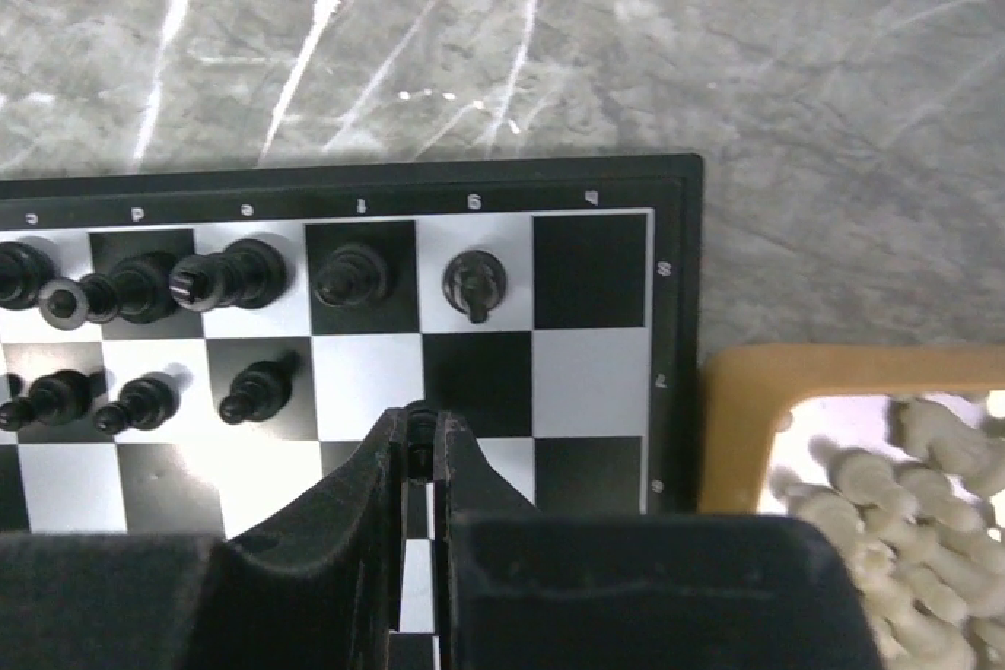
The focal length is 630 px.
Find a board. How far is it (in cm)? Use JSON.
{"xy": [566, 375], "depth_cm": 18.1}
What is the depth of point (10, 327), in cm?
18.7
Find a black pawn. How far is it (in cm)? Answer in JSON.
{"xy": [56, 402], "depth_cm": 18.3}
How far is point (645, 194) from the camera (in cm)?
17.1
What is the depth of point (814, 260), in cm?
18.7
